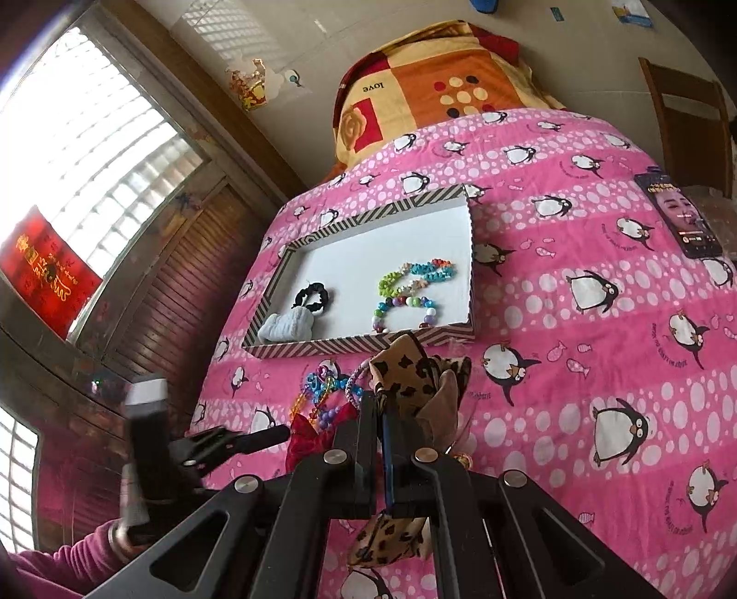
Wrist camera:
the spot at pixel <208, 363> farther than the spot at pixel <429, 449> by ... 535 mm
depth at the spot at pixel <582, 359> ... 187 mm
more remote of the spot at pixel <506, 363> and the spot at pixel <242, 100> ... the spot at pixel <242, 100>
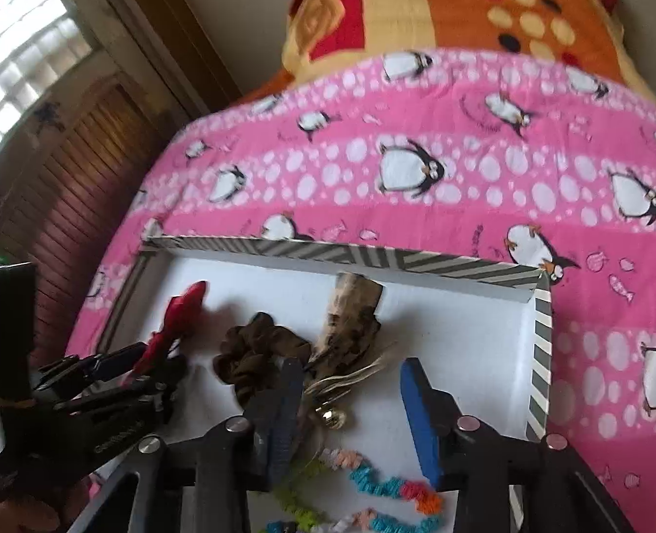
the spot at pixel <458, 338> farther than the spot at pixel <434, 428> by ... 81 mm
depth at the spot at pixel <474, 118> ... 214 mm
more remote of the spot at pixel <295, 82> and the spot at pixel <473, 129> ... the spot at pixel <295, 82>
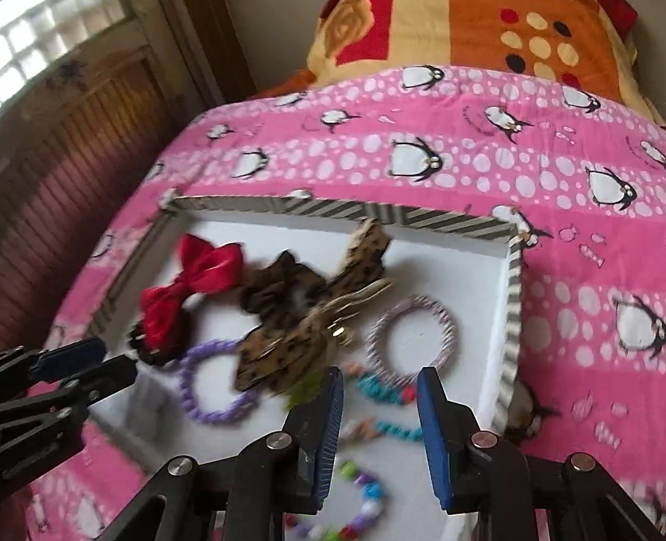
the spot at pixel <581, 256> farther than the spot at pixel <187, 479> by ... 139 mm
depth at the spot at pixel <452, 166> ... 282 mm
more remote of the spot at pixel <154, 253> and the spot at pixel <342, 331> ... the spot at pixel <154, 253>
